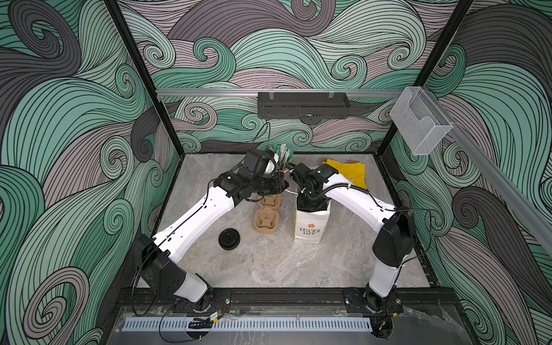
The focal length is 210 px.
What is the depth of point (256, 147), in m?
1.25
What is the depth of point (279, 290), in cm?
78.0
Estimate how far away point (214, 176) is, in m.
1.12
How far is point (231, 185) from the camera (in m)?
0.52
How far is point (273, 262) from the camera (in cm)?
84.4
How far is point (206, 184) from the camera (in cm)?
108.9
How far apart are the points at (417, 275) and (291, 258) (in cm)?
48.8
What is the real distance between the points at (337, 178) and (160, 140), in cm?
90.4
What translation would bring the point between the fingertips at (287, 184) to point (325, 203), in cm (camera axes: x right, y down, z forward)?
12.0, 6.0, -4.6
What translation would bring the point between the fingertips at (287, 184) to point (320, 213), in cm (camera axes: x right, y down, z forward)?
10.4, 9.3, -4.8
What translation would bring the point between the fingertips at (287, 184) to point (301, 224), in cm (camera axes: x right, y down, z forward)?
5.4, 15.0, 3.7
